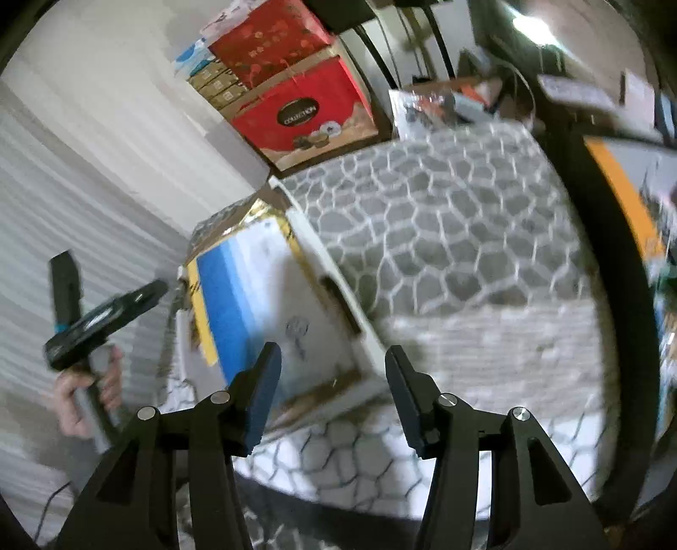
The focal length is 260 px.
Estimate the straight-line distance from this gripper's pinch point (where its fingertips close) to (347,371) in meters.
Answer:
0.040

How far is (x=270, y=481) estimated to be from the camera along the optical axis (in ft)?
0.618

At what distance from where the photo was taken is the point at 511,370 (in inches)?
5.79

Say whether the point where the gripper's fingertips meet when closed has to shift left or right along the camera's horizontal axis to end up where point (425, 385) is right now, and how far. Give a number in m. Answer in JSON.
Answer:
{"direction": "right", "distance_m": 0.030}

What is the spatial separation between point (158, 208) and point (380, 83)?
914mm

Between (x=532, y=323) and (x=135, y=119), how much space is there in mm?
729

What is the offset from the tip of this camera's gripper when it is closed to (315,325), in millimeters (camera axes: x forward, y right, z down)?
(54, -13, -5)

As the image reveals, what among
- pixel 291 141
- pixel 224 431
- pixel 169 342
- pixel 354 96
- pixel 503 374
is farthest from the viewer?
pixel 291 141

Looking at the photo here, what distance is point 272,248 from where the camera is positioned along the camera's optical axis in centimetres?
23.0

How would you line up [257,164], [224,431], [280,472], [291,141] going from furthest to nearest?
[257,164], [291,141], [280,472], [224,431]

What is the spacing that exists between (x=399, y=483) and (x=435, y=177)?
0.291 meters

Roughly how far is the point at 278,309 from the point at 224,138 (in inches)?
27.59

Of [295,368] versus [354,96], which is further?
[354,96]

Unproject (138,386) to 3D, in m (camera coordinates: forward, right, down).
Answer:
(0.482, -0.489, 0.268)

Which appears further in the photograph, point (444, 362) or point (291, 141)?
point (291, 141)

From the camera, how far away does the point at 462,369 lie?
167 millimetres

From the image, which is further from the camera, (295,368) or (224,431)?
(295,368)

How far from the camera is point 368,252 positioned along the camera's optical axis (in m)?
0.252

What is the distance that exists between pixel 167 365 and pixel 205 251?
23.8 centimetres

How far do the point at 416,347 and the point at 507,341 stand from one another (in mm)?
73

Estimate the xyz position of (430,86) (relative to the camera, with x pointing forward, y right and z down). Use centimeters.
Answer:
(53.2, 27.1, -53.7)

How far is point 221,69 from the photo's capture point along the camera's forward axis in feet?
1.644

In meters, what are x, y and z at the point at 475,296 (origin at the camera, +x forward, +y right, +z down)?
(0.185, 0.114, 0.013)

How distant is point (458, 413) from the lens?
62mm

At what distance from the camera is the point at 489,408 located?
0.144 meters

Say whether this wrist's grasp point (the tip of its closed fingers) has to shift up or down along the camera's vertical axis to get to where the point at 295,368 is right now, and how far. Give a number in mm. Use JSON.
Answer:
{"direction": "down", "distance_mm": 25}

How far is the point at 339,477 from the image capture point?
16.7 centimetres
